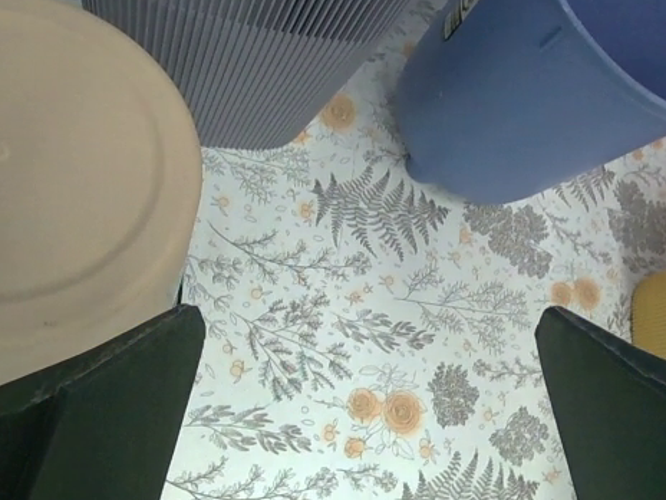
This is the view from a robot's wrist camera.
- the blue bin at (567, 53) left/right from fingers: 0.131 m right
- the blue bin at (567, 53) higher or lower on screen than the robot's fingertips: higher
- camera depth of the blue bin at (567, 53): 0.377 m
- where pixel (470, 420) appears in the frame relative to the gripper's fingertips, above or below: below
